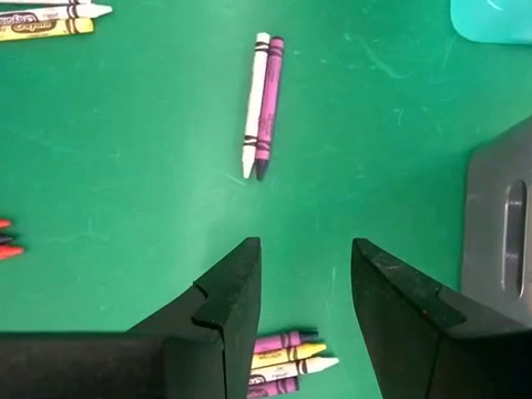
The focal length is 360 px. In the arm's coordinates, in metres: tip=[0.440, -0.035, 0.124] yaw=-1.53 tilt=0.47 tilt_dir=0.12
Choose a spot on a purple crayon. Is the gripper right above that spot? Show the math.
Purple crayon: at (270, 100)
Where the gripper would land: (304, 247)
Offset right in the image ≈ -0.021 m
Offset up in the image ≈ 0.093 m
Image right, in the arm's axes = (cos(yaw), sin(yaw)) = (cos(-1.53), sin(-1.53)) = (0.041, -0.999)
Image up, in the arm's axes = (-sin(yaw), cos(yaw)) = (0.999, 0.041)
Move = offset right × image right + offset up × image up = -0.021 × (0.041, -0.999) + 0.093 × (0.999, 0.041) = (0.092, 0.025) m
New position = tip + move = (0.440, -0.035) + (0.092, 0.025) = (0.532, -0.010) m
Length of the move = √(0.092² + 0.025²) = 0.095 m
Lined up (within 0.02 m)? 0.095 ≥ 0.02, so no
